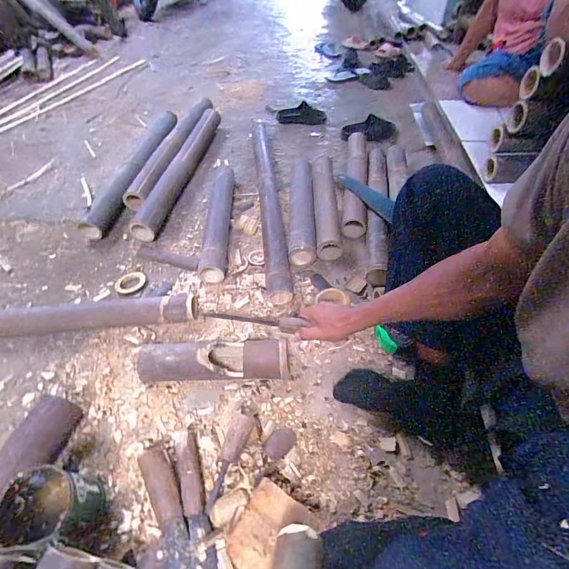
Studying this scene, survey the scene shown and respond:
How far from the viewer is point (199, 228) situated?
1.021 m

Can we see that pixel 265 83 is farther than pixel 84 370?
Yes

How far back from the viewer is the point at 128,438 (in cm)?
60.7

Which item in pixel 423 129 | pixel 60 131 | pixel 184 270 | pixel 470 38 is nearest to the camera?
pixel 184 270

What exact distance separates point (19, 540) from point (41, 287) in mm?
607

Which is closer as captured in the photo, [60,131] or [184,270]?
[184,270]

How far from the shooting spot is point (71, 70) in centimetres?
170.5

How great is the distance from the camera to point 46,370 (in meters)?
0.700

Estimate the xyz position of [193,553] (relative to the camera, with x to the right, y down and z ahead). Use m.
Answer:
(-0.141, 0.414, 0.495)

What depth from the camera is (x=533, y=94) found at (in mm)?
847

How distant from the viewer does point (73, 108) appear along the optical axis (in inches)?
58.30

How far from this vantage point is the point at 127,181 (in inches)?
43.48

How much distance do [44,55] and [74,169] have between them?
3.392 feet

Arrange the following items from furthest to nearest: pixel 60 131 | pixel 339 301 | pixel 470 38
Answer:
pixel 470 38 → pixel 60 131 → pixel 339 301

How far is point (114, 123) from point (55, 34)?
91.2 cm

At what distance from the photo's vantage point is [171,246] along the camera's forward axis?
960mm

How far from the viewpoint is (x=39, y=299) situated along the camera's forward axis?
32.63 inches

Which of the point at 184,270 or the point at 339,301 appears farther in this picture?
the point at 184,270

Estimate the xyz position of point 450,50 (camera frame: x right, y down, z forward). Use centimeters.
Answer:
(87.7, -123.8, 170.1)

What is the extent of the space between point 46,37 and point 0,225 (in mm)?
1335

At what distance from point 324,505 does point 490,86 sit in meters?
1.571

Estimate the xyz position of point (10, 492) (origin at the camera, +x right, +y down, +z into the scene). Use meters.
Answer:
(-0.398, 0.301, 0.467)

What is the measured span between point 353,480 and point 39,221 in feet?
3.795
